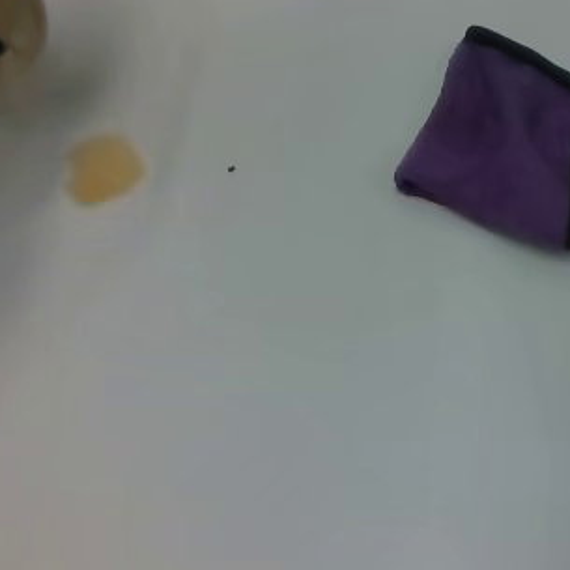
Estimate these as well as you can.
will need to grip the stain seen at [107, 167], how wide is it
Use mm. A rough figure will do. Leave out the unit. 37
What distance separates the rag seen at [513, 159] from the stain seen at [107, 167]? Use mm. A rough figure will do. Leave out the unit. 212
